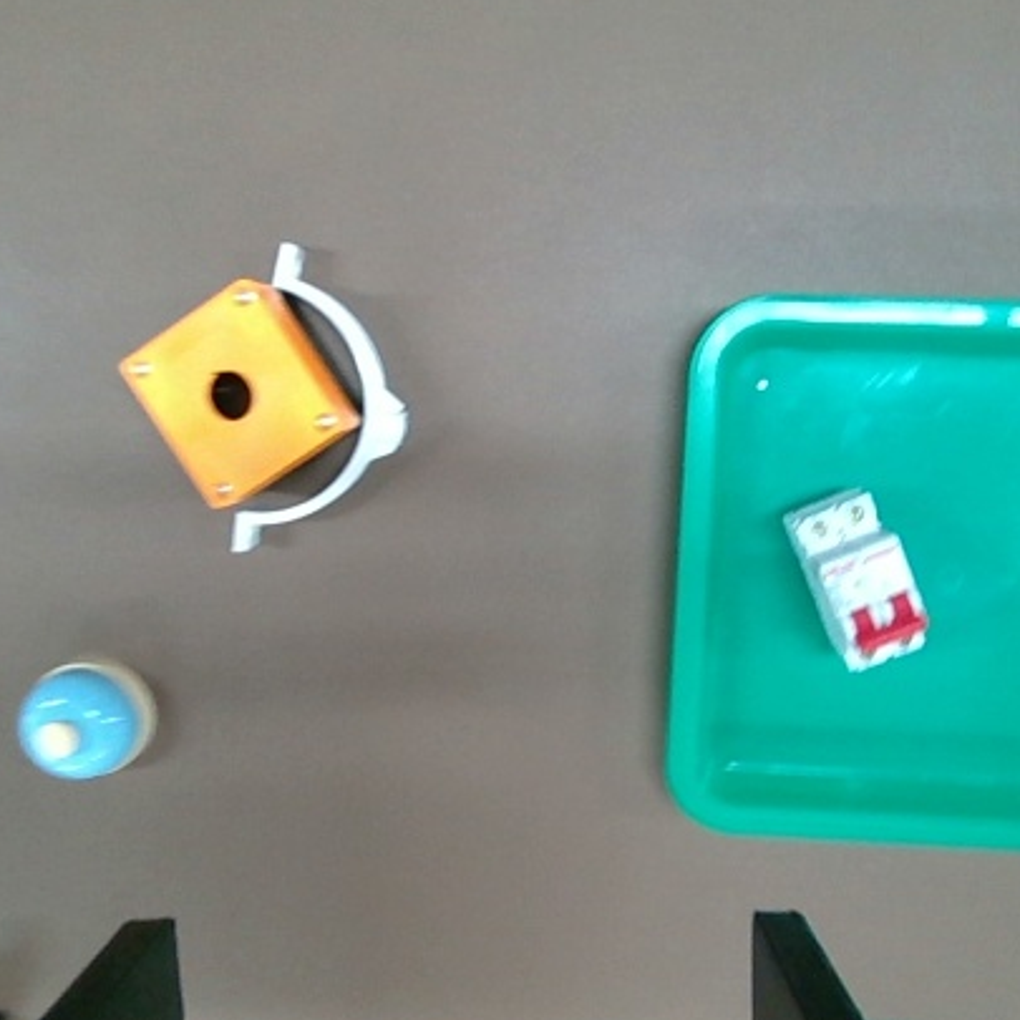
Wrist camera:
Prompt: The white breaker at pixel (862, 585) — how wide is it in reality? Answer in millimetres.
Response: Around 41 mm across.

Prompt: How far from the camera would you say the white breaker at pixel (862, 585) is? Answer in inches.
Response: The depth is 16.6 in.

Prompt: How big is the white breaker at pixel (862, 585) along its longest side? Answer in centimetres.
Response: It's 7.6 cm long.

